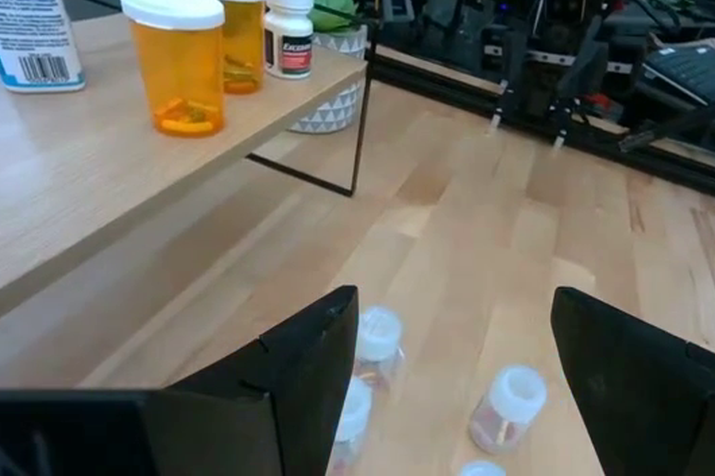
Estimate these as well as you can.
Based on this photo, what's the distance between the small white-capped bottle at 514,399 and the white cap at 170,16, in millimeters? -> 273 millimeters
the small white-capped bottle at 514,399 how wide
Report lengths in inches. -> Approximately 1.2 inches.
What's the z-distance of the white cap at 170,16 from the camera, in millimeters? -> The white cap at 170,16 sits about 201 millimeters away.
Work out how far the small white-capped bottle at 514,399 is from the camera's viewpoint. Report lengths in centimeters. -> Around 26.3 centimeters.
